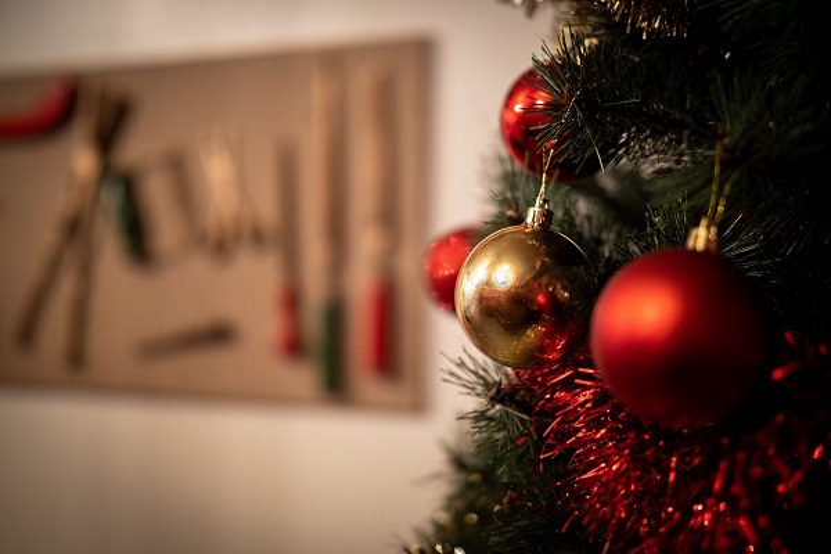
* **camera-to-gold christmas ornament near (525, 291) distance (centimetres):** 31.2
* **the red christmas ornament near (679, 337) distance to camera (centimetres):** 24.7
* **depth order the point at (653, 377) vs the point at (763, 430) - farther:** point at (763, 430)
